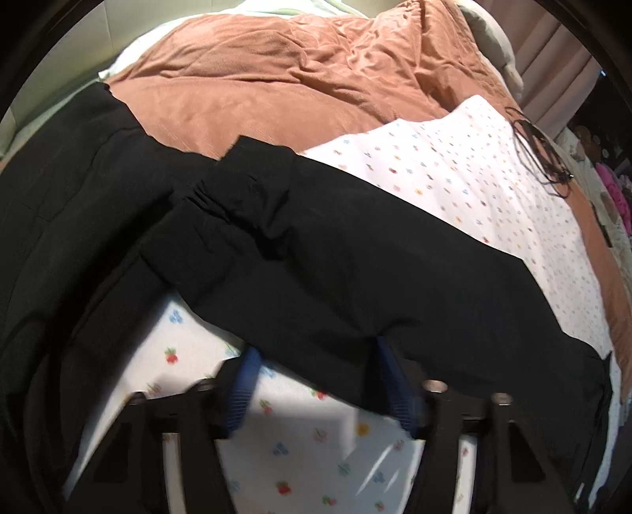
How far does the camera sit from the sleeve at pixel x=356, y=257? A rough figure will do. -> 5 inches
Pick the nearer of the sheet at pixel x=308, y=435 and the orange duvet at pixel x=257, y=79. -> The sheet
Which one's further back, pixel x=450, y=378 or pixel x=184, y=92? -> Pixel x=184, y=92
how far is it pixel x=504, y=361 to the sheet at pixel x=308, y=435
A rough figure will do. -> 6 inches
Quick one: how much further out is pixel x=279, y=83 than pixel x=518, y=324? A rough figure will do. -> 3 inches
Find the real distance, not the image one, between the sleeve at pixel x=356, y=257 and the orange duvet at pixel x=257, y=79. A rough figure will do. -> 11 inches
